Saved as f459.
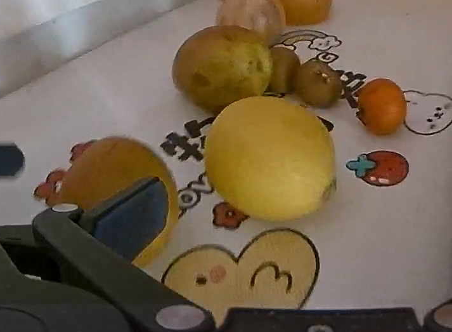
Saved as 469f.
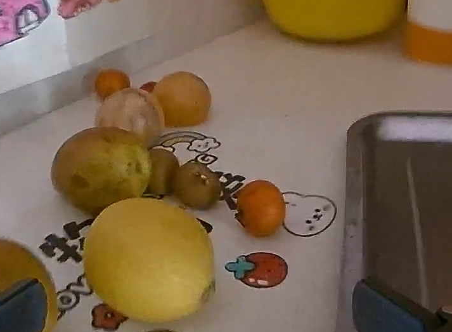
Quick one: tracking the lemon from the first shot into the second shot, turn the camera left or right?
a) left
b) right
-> a)
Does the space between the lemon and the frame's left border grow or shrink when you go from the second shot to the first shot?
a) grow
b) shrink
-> a)
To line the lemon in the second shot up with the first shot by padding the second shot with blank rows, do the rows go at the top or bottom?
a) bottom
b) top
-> a)
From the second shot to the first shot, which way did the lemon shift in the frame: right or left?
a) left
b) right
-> b)
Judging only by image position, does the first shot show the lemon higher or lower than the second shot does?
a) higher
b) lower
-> a)
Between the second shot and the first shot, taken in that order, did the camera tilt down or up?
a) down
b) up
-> a)
